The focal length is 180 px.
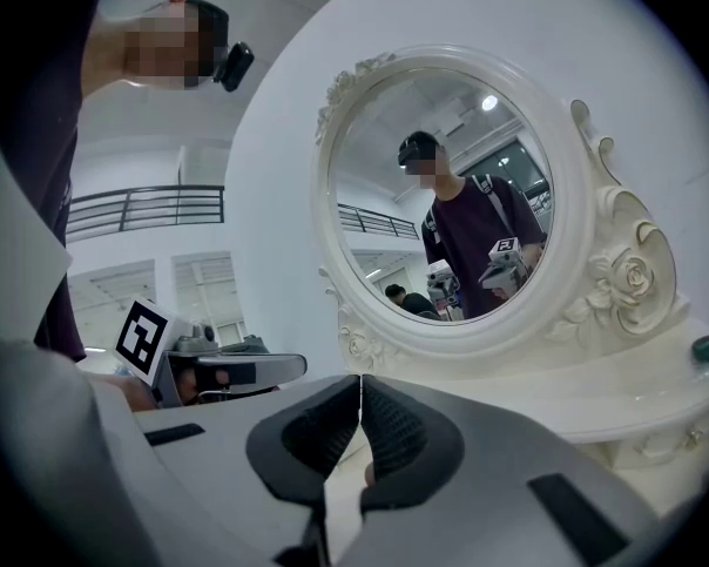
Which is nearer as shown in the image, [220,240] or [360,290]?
[360,290]

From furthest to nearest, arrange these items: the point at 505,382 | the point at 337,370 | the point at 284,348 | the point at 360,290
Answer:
the point at 284,348 → the point at 337,370 → the point at 360,290 → the point at 505,382

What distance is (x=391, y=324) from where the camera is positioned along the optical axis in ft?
1.098

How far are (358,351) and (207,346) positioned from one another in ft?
1.027

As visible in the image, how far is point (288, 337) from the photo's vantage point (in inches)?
34.15

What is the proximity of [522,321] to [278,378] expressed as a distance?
297mm

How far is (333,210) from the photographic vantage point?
478mm

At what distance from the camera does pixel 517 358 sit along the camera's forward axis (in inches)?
7.51

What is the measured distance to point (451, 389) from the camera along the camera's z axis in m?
0.256

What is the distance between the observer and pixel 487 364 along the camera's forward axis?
0.224 m

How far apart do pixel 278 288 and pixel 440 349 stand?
0.765m

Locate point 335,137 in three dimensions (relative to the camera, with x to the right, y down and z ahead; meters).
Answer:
(-0.057, -0.407, 0.418)

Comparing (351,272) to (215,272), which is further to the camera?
(215,272)

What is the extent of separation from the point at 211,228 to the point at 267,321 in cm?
195.7

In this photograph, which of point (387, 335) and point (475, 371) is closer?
point (475, 371)

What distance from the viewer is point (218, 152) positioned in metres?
2.628

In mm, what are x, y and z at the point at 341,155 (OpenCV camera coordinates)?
(-40, -363, 444)

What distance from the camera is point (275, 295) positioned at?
0.880 meters

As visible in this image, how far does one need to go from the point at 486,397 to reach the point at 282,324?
90.4 cm

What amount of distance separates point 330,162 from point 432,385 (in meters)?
0.600

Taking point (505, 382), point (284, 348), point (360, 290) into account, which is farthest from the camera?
point (284, 348)

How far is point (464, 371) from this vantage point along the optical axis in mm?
253

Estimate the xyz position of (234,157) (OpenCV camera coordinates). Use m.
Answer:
(-1.438, -1.500, 1.647)
